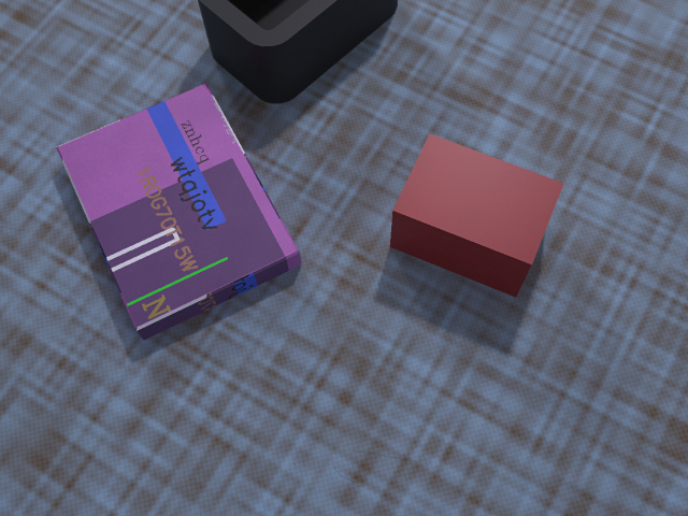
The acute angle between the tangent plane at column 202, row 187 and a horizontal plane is 0°.
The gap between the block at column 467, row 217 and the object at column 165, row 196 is 0.035 m.
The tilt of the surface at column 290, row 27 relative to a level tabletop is 1°.
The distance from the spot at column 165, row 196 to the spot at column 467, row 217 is 0.116 m.
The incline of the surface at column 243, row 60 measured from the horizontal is 90°.
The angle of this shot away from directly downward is 24°.
